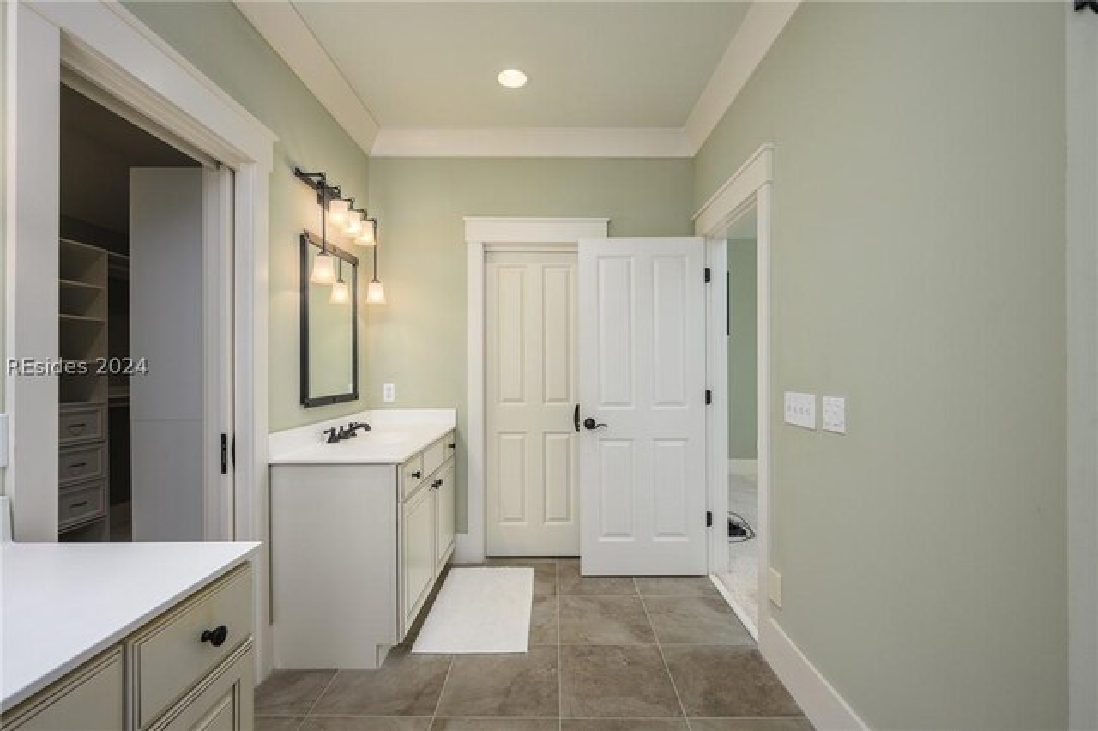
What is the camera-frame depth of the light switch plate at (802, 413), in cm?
173.7
